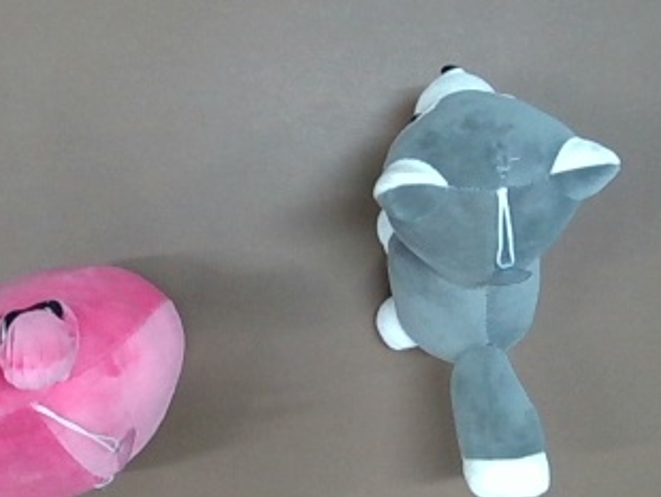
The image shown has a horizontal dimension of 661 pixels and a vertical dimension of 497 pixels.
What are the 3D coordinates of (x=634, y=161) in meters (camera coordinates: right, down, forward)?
(0.225, -0.066, 0.632)

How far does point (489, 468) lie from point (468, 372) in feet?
0.200

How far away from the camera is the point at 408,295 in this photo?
56.2 centimetres

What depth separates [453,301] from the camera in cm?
53.5

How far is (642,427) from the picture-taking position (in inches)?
25.64

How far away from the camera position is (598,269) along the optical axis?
2.090 ft

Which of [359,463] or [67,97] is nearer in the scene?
[67,97]

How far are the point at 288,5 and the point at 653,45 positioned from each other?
0.892 ft

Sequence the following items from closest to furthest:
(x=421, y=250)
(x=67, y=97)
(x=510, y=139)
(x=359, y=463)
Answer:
(x=510, y=139) → (x=421, y=250) → (x=67, y=97) → (x=359, y=463)

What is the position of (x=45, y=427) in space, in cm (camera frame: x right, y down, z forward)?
(-16.3, 10.3, 46.3)

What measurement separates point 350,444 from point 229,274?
0.522 feet

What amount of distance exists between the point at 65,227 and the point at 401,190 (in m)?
0.272

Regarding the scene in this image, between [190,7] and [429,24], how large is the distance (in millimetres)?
175

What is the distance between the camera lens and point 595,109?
62.6 centimetres

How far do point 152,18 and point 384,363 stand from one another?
0.308 metres

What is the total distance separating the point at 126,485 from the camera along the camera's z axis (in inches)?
24.37

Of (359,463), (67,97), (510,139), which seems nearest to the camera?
(510,139)

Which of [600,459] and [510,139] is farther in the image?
[600,459]

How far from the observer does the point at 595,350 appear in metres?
0.642

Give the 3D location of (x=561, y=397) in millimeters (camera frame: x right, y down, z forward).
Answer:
(174, 113, 643)

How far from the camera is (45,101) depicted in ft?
1.929

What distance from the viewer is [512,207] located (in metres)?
0.474
